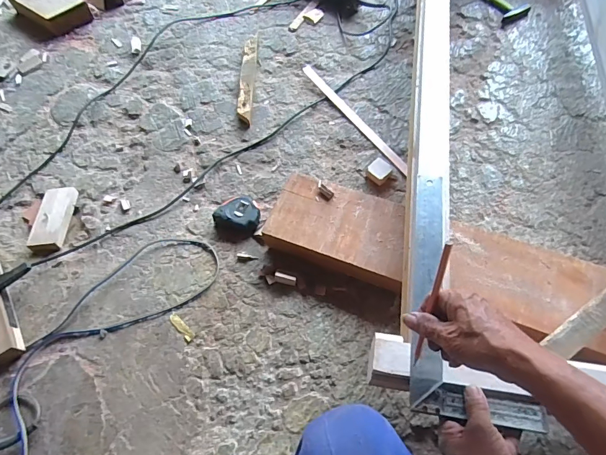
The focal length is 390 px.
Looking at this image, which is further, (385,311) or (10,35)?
(10,35)

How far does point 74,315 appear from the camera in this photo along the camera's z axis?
28.62 inches

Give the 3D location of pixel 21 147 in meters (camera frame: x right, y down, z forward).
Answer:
(-0.673, -0.191, 0.945)

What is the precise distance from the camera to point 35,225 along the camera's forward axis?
805 mm

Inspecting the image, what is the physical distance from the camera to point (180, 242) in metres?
0.799

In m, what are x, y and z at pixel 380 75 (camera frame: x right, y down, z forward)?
(0.193, -0.381, 0.987)

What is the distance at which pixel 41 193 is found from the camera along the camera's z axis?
34.29 inches

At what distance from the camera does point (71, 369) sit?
68.2 cm

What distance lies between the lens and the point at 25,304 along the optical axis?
0.741m

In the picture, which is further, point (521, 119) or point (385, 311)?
point (521, 119)

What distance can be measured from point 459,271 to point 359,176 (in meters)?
0.293

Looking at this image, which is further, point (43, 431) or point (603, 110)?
point (603, 110)

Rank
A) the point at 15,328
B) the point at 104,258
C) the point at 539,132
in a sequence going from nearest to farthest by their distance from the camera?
the point at 15,328
the point at 104,258
the point at 539,132

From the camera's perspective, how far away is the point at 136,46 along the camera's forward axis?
3.558ft

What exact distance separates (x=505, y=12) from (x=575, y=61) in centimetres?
22.7

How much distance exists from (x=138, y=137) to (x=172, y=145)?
9.2 cm

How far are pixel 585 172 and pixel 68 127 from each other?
1.177 meters

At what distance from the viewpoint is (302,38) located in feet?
3.517

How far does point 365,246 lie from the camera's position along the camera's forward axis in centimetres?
71.1

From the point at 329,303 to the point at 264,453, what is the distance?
263 mm

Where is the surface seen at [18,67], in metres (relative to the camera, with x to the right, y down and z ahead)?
(-0.771, -0.434, 1.068)

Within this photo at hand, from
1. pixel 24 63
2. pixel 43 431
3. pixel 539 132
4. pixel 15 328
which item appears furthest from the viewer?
pixel 24 63

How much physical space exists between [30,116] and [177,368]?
0.762m
